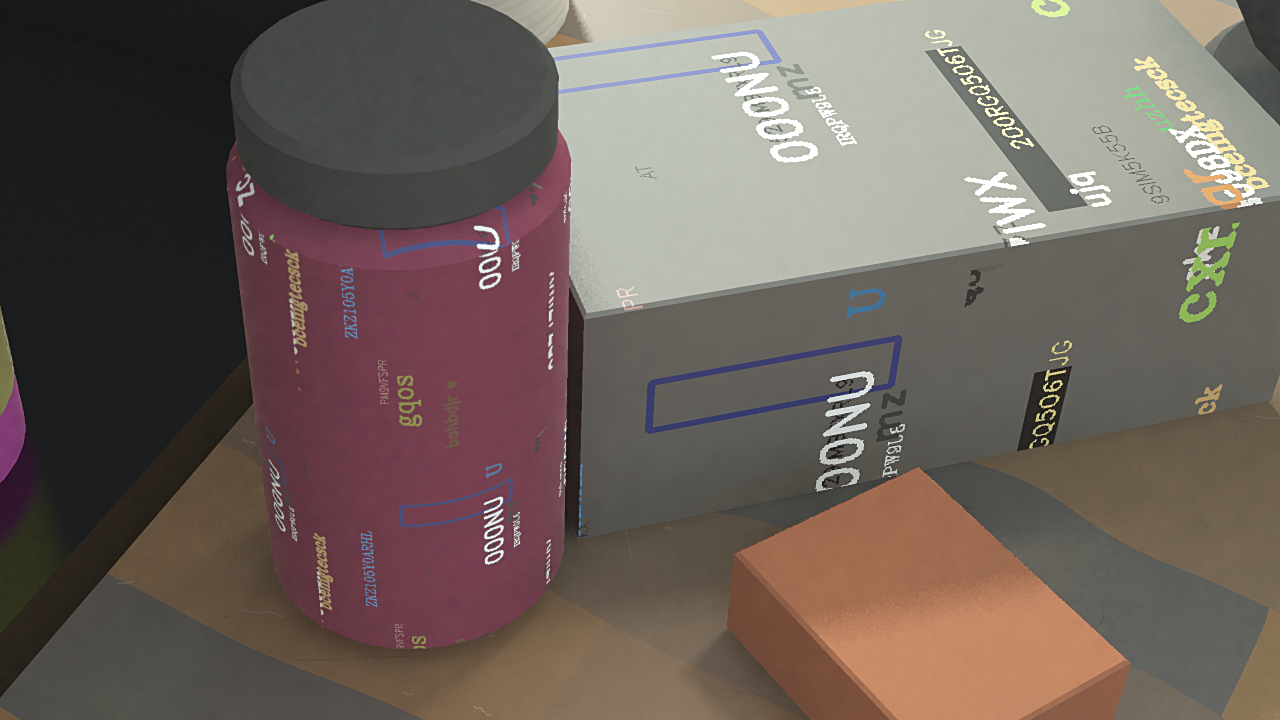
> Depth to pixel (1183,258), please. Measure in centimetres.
42.9 cm.
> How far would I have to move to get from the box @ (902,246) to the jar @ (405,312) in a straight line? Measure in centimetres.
11.8 cm.
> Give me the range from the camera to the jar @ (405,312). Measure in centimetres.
33.9 cm.
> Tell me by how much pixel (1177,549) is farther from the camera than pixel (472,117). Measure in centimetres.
10.1 cm.
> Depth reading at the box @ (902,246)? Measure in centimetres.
40.7 cm.
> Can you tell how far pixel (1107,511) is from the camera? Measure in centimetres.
44.1 cm.
